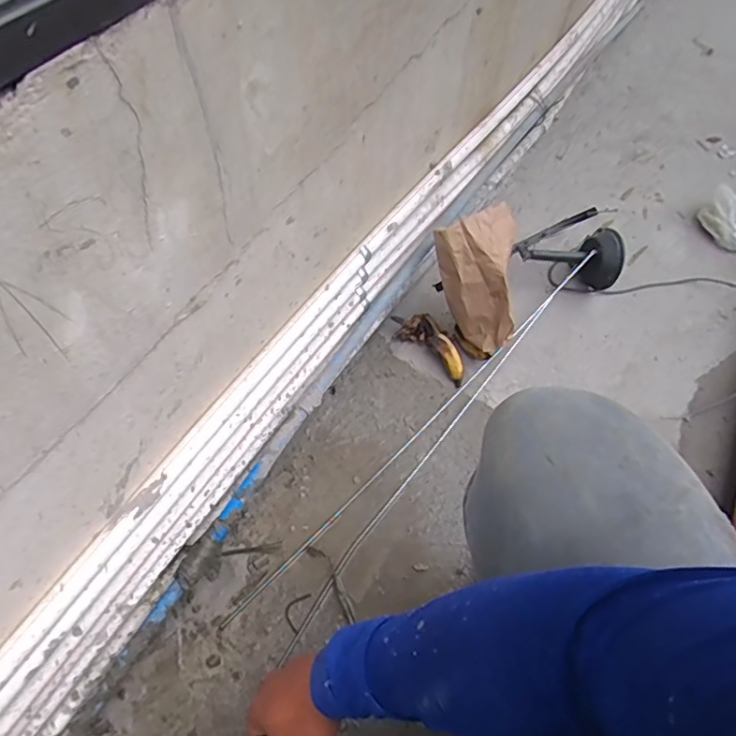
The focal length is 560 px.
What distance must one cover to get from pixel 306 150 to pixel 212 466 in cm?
40.2

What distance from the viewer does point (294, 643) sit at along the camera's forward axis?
2.600ft

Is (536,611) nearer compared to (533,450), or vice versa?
(536,611)

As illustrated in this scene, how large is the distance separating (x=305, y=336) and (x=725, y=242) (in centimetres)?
102.5

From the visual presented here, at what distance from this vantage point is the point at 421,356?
3.444ft

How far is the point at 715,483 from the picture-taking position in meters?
0.97

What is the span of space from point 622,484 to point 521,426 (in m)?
0.10

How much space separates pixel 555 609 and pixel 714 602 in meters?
0.10

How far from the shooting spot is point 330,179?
25.84 inches

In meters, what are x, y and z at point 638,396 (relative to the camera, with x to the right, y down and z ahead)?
(0.498, 0.053, 1.030)

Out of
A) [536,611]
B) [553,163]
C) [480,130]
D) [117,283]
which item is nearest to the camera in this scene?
[536,611]

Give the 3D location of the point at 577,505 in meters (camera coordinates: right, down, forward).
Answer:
(0.166, 0.109, 0.442)

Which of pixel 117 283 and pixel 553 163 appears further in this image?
pixel 553 163

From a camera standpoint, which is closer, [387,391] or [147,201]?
[147,201]

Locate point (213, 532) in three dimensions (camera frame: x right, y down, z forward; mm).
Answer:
(-208, 220, 749)

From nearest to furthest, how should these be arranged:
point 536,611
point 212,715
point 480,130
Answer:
point 536,611
point 212,715
point 480,130

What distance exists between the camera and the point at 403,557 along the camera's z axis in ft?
2.83

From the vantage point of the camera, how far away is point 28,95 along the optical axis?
0.984 ft

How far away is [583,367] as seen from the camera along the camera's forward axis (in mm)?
1074

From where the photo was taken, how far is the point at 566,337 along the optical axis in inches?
43.30

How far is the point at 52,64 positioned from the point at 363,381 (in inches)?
30.01

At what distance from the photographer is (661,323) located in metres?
1.14

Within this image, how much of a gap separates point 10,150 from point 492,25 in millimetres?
747
